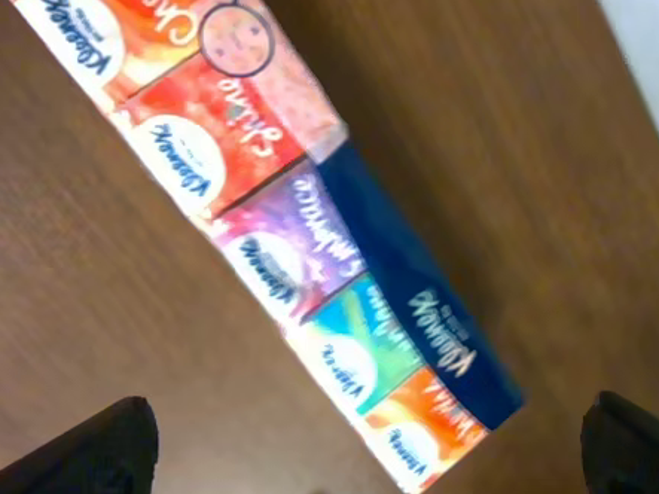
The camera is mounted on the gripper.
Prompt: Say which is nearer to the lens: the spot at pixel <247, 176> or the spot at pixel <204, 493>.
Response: spot at pixel <247, 176>

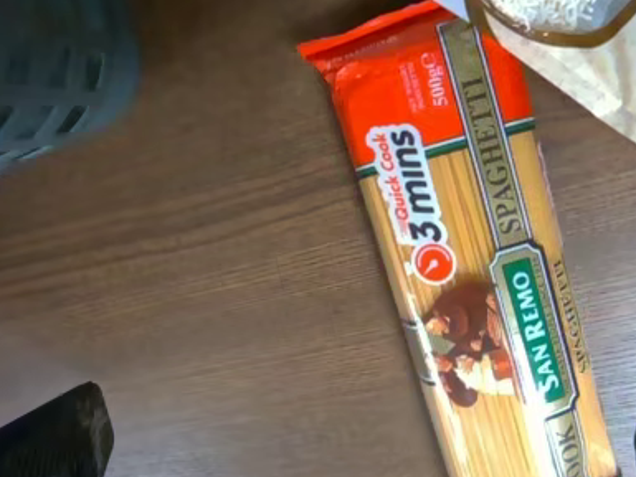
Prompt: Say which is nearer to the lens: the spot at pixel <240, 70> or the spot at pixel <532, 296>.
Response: spot at pixel <532, 296>

